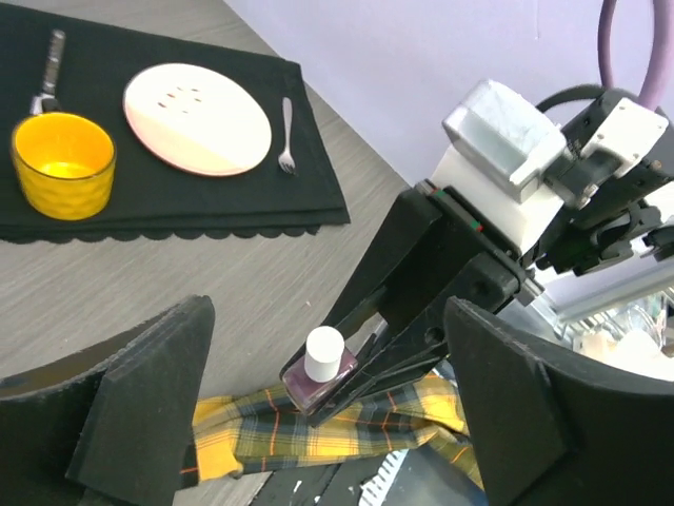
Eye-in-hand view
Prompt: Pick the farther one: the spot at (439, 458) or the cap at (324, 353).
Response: The spot at (439, 458) is the farther one.

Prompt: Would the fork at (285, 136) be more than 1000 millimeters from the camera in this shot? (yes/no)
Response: no

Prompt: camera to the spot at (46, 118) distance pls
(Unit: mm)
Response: Roughly 419 millimeters from the viewpoint.

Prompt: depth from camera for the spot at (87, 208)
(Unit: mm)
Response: 453 millimeters, roughly.

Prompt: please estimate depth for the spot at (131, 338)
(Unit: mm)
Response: 99 millimeters or so.

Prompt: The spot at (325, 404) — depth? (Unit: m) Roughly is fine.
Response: Around 0.21 meters.

